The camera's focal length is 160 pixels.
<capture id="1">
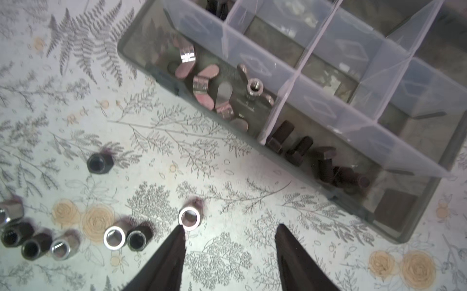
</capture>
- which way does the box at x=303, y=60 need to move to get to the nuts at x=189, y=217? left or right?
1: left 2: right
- 1
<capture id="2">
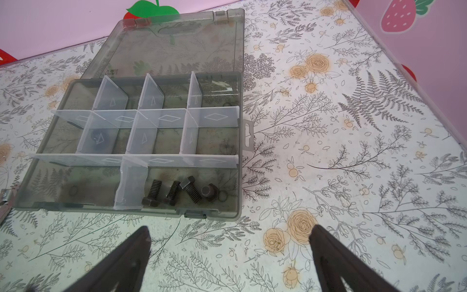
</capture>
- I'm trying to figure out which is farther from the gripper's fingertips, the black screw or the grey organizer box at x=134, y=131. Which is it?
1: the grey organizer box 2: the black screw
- 1
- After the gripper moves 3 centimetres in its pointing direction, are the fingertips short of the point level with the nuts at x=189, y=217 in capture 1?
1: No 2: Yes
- 2
